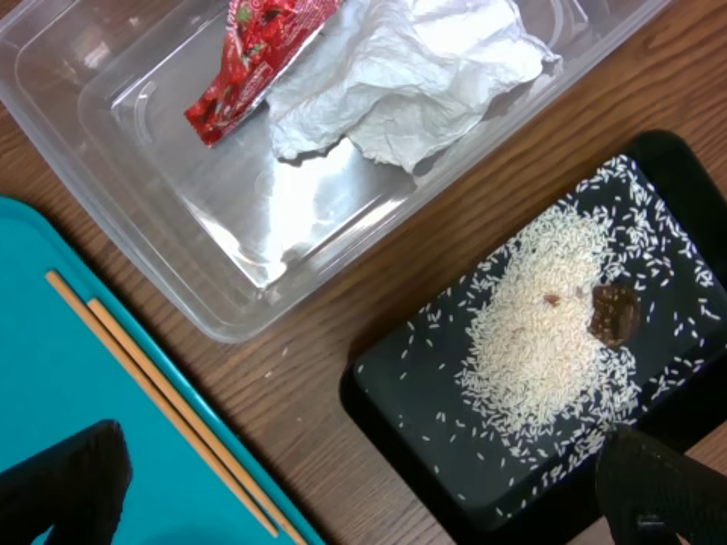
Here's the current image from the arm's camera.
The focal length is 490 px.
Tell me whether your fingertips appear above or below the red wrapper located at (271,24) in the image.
below
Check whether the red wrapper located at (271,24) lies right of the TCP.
no
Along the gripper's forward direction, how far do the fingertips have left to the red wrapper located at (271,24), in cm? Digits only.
24.6
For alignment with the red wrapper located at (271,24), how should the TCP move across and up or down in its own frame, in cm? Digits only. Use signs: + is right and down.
-5.3, -8.3
